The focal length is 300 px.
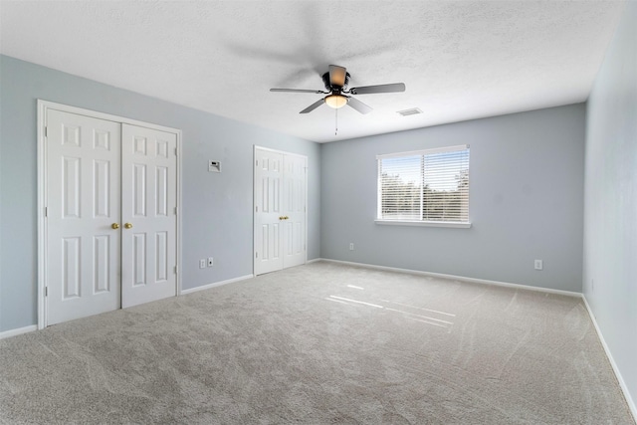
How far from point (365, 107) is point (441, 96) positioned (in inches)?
41.9

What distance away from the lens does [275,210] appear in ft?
18.3

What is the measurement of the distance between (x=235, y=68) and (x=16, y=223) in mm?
2522

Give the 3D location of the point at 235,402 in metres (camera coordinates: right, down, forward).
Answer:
(-0.51, 1.17, 1.88)

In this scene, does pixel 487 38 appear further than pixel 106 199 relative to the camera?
No

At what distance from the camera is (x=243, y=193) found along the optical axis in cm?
497

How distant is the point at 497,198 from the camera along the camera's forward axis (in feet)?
14.9

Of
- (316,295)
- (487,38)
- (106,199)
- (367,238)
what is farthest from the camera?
(367,238)

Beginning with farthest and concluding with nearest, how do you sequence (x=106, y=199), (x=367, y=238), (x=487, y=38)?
(x=367, y=238) > (x=106, y=199) > (x=487, y=38)

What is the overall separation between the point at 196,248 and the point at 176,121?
1.75 meters

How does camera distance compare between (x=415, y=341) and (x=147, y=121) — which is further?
(x=147, y=121)

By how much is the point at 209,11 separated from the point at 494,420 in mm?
3139

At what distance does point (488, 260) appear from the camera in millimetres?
4648

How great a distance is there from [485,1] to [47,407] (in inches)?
148

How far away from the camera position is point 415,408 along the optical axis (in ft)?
5.96

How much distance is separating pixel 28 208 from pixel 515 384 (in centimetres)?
436

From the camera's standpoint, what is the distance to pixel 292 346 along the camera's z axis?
2611 mm

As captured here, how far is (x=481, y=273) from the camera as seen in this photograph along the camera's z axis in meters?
4.71

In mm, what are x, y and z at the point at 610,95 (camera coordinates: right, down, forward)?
(2383, -958, 2479)

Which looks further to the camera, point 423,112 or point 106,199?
point 423,112

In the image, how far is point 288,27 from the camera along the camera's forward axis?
7.52 feet

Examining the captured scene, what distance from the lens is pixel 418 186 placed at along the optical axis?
210 inches

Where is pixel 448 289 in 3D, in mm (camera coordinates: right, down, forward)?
(1864, 1100, 4359)
